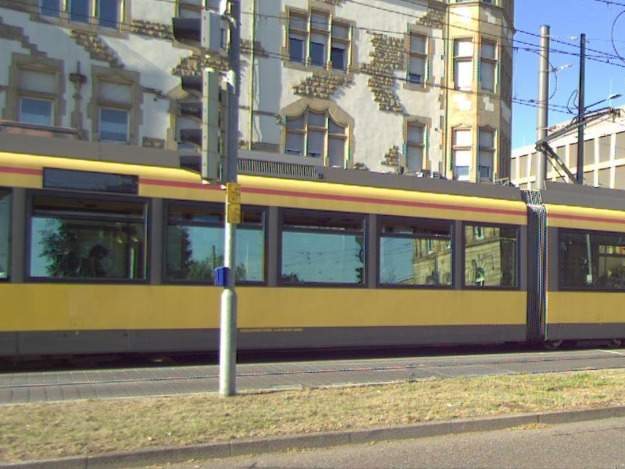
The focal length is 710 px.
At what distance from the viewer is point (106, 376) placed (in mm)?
10254

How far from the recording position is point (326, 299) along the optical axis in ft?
40.9

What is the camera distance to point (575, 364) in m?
9.78

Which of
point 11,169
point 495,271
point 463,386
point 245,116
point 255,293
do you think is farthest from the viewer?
point 245,116

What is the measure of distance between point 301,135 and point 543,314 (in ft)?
50.8

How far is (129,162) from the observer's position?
11610 millimetres

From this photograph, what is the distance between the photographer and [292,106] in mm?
27692

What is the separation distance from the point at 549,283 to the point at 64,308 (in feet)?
29.1

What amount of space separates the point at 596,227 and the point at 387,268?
5218 millimetres

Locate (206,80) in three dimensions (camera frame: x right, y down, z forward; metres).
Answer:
(-1.04, -1.53, 7.85)

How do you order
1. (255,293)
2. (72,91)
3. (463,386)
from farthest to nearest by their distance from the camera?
(72,91) > (255,293) > (463,386)

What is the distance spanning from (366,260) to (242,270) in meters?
2.60

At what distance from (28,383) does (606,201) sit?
11.6 metres

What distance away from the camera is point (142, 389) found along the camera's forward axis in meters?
8.94

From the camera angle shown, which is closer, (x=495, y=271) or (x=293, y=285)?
(x=293, y=285)

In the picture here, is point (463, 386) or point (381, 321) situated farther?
point (381, 321)

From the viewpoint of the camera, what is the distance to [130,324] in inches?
449

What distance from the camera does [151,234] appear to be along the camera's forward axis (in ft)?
46.2

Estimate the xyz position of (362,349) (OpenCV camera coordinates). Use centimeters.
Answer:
(95, 206, 1336)

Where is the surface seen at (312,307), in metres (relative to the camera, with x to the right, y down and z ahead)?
(0.03, 1.19, 12.35)

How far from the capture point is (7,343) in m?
10.9

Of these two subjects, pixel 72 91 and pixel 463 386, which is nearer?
pixel 463 386

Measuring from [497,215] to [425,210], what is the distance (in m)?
1.63
